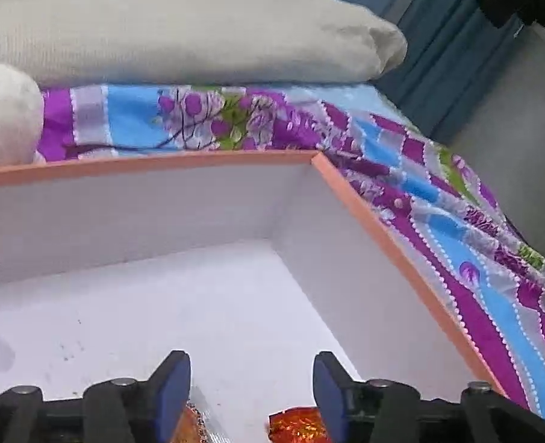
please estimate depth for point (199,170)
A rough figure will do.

34 cm

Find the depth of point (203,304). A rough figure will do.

38 cm

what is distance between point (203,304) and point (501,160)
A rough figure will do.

222 cm

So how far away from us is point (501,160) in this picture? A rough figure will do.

216 cm

